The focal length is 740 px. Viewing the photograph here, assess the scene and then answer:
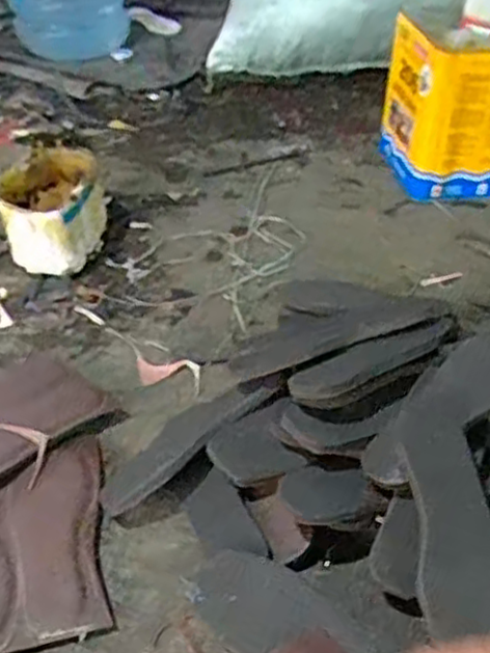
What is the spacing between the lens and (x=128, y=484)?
2.782 feet

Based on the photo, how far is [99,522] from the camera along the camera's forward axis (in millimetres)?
820

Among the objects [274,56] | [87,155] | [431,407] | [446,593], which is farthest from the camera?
[274,56]

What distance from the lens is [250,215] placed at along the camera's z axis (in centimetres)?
135.3

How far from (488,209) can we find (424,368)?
655 mm

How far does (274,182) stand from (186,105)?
37.4 centimetres

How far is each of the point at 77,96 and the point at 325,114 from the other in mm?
550

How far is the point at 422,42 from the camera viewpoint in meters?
1.296

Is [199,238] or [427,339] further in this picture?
[199,238]

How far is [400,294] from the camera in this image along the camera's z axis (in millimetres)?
1162

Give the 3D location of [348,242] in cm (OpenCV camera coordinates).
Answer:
(17.5, -13.5, 127.3)

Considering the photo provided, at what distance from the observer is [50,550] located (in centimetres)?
78.4

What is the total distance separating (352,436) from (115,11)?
4.902 feet

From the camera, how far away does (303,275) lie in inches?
47.42

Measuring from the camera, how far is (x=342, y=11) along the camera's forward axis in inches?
66.68

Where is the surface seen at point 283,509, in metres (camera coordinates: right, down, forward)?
(0.041, 0.193, 0.758)

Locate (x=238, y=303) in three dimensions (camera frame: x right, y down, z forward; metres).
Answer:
(-0.008, -0.030, 1.169)

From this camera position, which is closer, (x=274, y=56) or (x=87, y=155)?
(x=87, y=155)

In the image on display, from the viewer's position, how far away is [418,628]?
68.7 centimetres

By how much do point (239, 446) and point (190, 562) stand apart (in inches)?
5.30

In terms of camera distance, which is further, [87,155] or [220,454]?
[87,155]

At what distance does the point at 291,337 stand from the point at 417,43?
0.622 meters

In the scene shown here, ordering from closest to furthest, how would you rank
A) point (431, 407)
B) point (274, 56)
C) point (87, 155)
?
point (431, 407)
point (87, 155)
point (274, 56)
